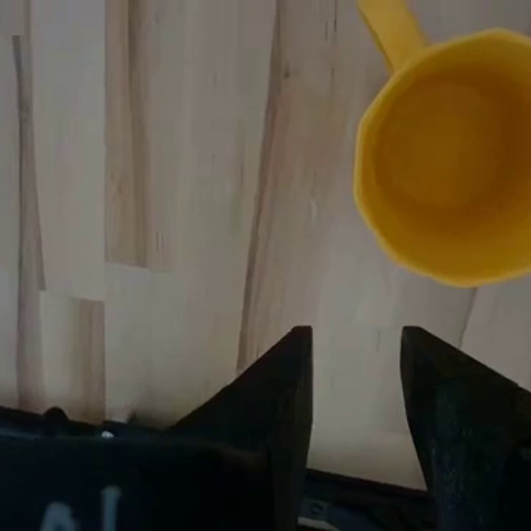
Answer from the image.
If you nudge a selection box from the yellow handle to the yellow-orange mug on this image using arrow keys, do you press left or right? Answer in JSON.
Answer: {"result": "right"}
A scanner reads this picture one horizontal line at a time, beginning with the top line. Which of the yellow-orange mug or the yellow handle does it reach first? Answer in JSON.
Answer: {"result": "the yellow handle"}
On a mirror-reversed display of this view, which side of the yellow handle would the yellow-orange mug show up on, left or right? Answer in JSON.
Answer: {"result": "left"}
